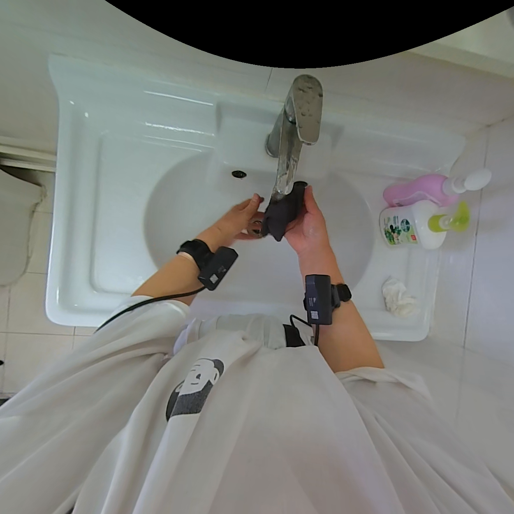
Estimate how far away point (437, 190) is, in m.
0.422
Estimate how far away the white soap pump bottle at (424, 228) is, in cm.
45.8
